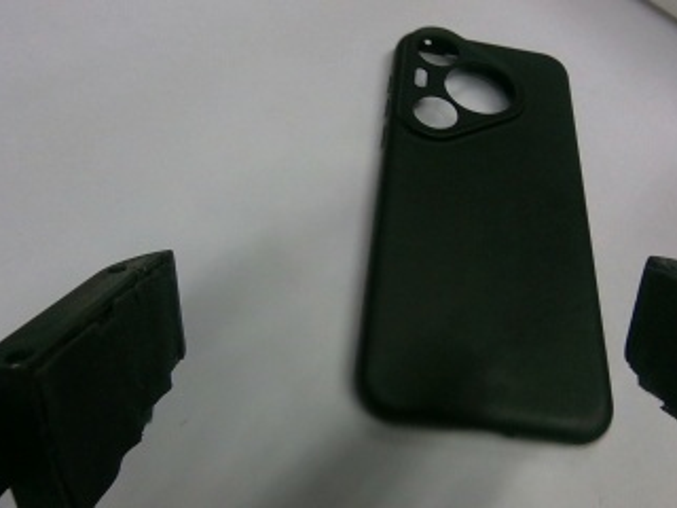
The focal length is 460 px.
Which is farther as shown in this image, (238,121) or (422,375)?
(238,121)

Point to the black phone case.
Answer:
[489,236]

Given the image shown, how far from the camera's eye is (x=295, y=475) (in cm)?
12.8

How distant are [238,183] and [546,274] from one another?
11.4 centimetres

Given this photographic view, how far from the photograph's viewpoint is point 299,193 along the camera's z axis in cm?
17.1

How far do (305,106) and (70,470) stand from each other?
157 millimetres

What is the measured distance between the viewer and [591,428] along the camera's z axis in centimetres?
13.0

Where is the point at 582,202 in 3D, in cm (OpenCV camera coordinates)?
(9.1, -1.9, 16.5)

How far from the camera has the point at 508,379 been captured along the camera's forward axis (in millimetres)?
134

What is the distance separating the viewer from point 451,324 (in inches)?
5.53

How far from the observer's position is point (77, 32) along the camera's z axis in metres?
0.202

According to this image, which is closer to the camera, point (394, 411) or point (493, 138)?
point (394, 411)

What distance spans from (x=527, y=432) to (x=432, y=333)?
0.130 feet

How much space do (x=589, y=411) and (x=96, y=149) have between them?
0.623 feet

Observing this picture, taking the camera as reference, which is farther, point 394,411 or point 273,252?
point 273,252

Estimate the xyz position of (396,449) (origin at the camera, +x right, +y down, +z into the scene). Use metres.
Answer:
(0.017, 0.057, 0.133)

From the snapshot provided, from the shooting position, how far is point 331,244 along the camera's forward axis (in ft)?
0.532

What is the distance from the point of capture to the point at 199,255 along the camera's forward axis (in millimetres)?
157
